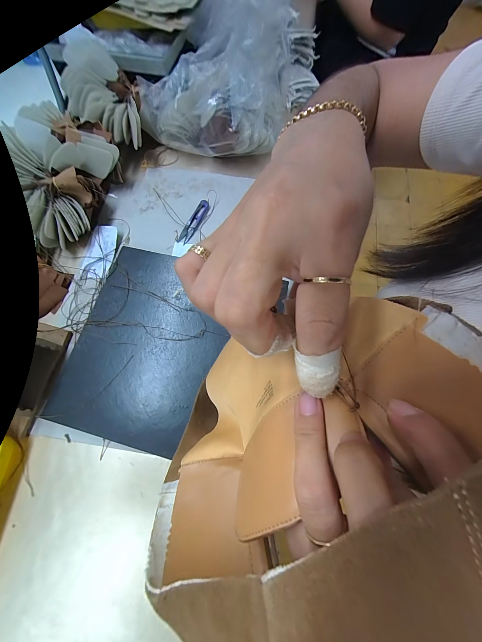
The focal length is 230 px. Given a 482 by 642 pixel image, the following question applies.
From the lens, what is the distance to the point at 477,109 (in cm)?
16.8

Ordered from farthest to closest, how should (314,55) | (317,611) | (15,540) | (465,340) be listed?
(314,55)
(15,540)
(465,340)
(317,611)

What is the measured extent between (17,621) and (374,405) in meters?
0.506

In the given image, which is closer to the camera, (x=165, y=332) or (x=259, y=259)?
(x=259, y=259)

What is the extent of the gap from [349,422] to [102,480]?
1.232 feet

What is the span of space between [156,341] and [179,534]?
0.856ft

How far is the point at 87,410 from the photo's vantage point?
1.103 feet

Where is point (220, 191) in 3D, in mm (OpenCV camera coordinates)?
(-41, -260, 468)

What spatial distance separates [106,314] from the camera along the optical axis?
14.98 inches

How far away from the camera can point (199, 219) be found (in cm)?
45.3

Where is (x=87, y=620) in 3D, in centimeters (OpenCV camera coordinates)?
(-19.1, 37.2, 29.0)

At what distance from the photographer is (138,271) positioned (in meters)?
0.404

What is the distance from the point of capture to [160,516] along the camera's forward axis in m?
0.159

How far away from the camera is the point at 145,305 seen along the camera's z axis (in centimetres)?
38.6

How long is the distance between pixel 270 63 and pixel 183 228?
0.371 metres

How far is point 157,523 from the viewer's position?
0.507 feet

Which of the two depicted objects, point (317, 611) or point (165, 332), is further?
point (165, 332)

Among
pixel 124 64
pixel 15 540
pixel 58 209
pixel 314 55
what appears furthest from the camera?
pixel 314 55

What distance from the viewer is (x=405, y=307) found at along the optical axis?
11.9 cm

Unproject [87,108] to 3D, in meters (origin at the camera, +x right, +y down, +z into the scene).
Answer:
(-0.273, -0.380, 0.417)

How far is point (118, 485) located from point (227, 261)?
0.390 meters

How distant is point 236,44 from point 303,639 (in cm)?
68.7

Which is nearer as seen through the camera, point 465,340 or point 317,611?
point 317,611
